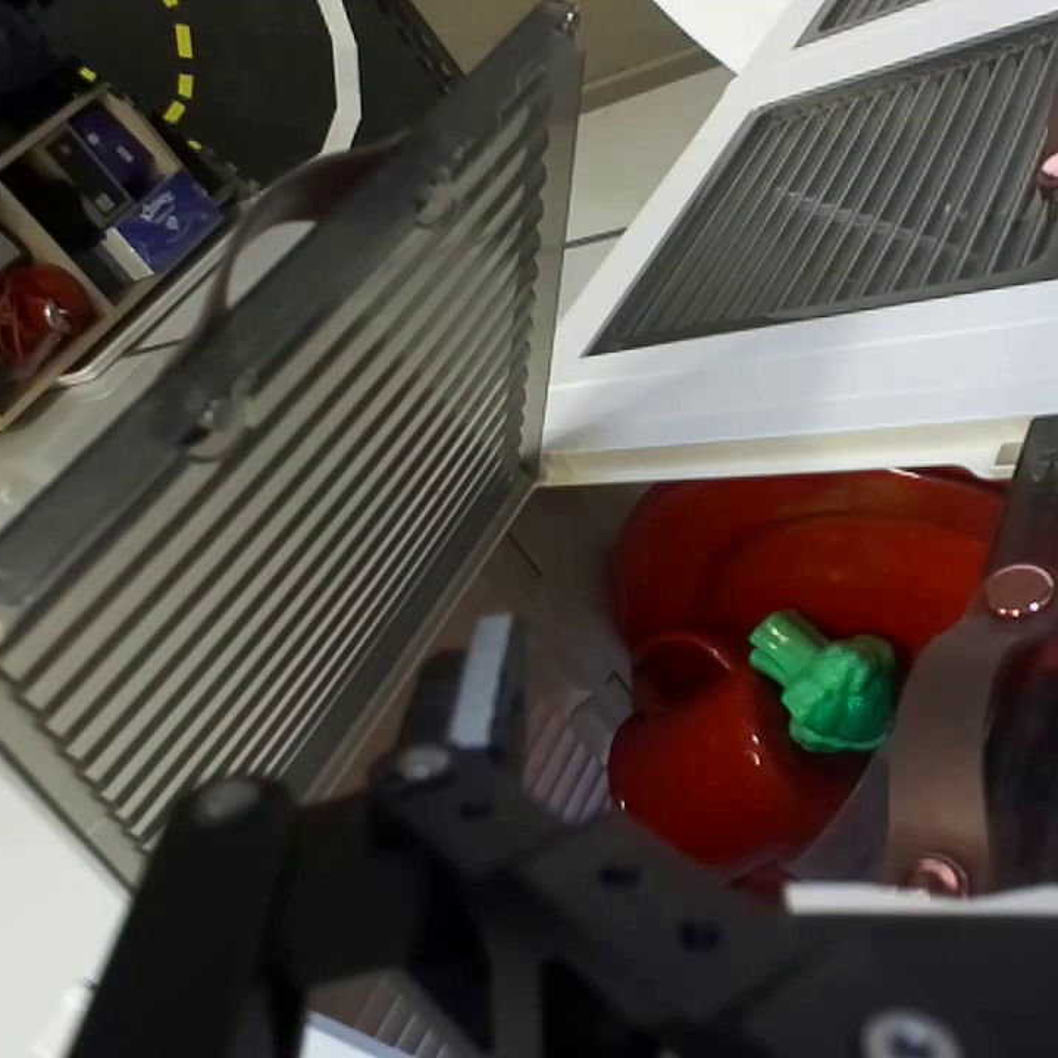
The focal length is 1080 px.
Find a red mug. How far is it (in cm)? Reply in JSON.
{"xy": [713, 781], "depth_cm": 44.4}
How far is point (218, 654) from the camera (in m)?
0.240
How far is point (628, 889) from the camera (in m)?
0.090
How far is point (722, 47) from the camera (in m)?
0.872
